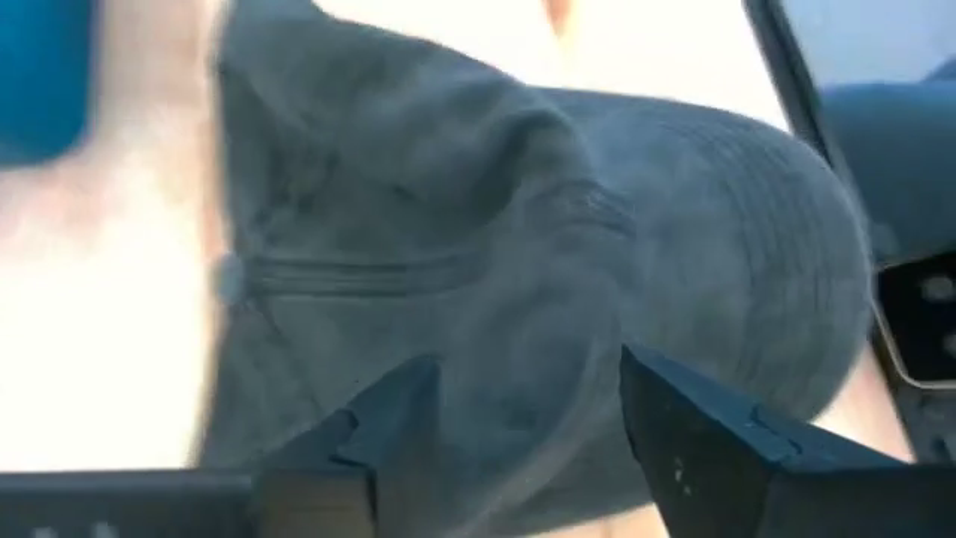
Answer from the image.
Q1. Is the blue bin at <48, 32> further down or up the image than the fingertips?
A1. up

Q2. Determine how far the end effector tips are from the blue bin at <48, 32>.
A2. about 187 mm

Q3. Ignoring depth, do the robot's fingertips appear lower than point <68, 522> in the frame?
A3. no

